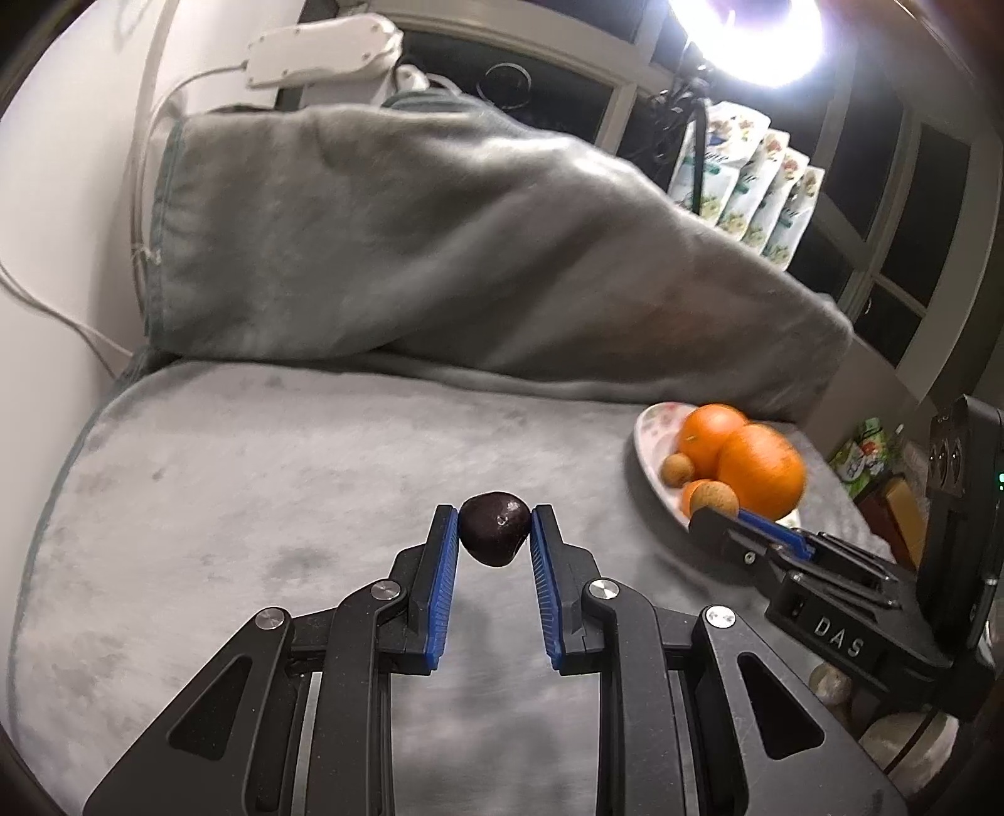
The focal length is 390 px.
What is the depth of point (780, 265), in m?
0.489
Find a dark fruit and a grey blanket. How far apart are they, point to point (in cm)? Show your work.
Dark fruit: at (494, 527), depth ≈ 11.2 cm
Grey blanket: at (314, 477), depth ≈ 21.0 cm
Offset across the image ≈ 10.7 cm
Depth offset = 21.0 - 11.2 = 9.8 cm
Total distance = sqrt(offset across the image^2 + depth offset^2) = sqrt(10.7^2 + 9.8^2) = 14.5 cm
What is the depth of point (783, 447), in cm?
21.0
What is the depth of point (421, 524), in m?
0.209
